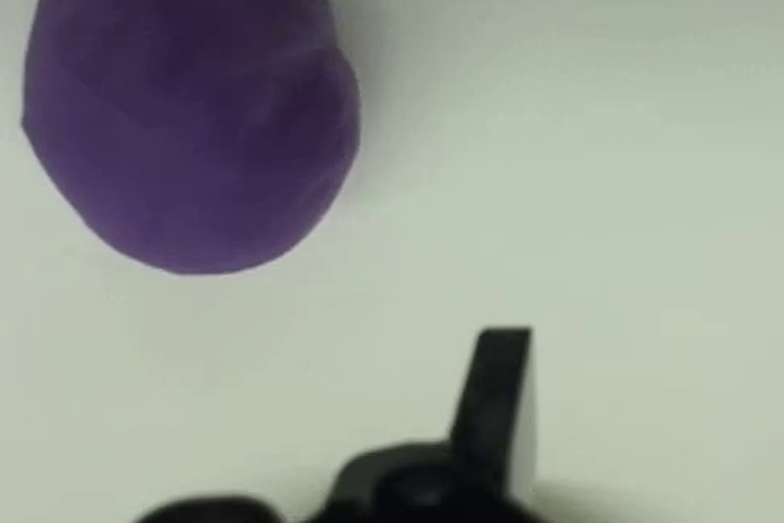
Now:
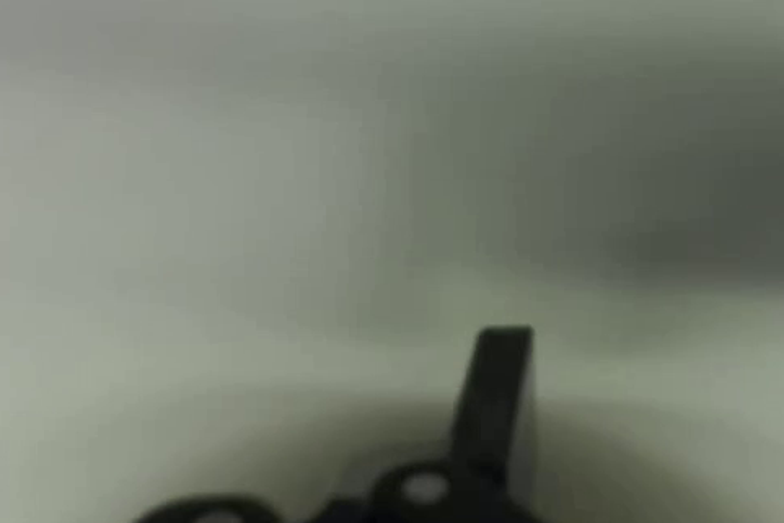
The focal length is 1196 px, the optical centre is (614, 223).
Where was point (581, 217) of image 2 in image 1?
hidden
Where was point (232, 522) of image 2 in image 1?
on the gripper
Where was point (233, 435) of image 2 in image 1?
out of view
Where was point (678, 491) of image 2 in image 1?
out of view
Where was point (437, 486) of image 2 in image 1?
on the gripper
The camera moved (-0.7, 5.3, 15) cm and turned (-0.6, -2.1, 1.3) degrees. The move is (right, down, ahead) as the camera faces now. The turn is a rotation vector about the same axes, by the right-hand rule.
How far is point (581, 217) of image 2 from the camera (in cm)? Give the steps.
In image 1: hidden, so can't triangulate
Depth ~ 18.2 cm
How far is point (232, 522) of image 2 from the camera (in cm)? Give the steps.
In image 1: it moves with the camera, so can't triangulate
Depth ~ 10.8 cm
